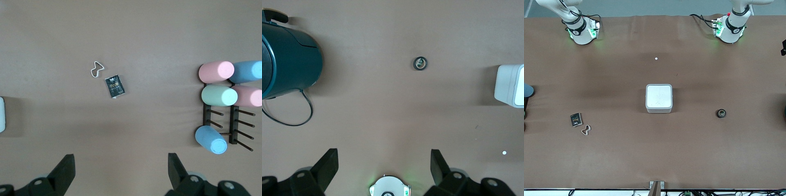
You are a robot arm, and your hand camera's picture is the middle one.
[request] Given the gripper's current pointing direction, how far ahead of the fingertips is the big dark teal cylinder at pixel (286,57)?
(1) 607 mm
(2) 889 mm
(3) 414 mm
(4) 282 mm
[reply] 4
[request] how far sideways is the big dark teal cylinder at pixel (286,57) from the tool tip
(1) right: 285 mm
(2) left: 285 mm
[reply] 2
